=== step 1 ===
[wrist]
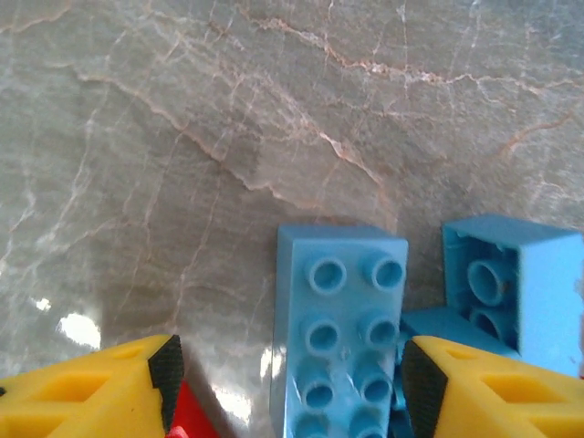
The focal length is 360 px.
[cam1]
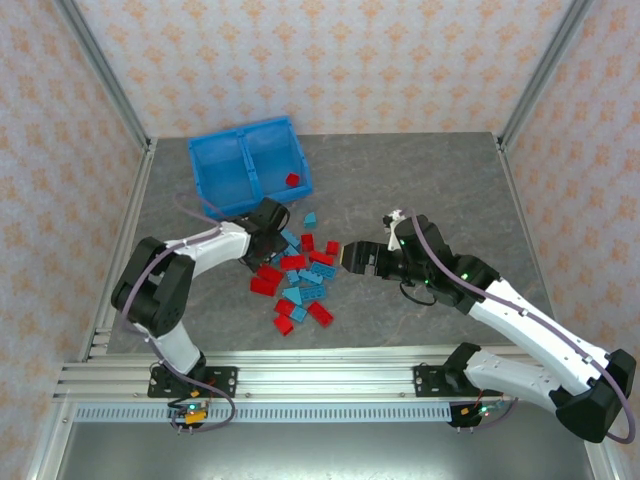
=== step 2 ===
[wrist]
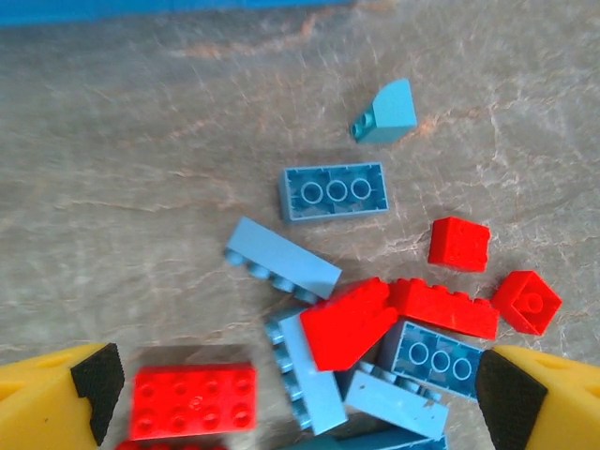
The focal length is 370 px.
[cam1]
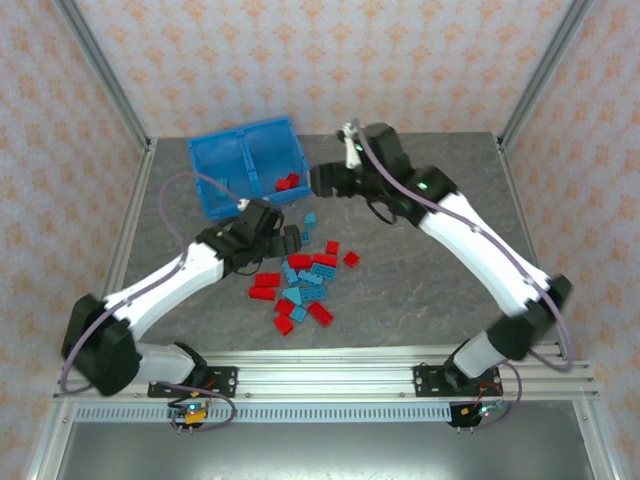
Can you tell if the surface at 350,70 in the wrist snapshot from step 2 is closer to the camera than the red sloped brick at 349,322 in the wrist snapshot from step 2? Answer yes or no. no
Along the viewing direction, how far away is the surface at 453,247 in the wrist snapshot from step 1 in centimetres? 11.7 centimetres
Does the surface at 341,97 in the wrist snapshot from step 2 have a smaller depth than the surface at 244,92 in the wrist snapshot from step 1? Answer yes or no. no
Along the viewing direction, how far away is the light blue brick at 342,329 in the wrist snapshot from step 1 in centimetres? 9.4 centimetres
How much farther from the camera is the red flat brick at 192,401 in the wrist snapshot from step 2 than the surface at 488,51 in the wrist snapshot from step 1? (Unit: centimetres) 8.0 centimetres
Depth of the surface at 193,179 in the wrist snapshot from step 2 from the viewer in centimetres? 22.7 centimetres
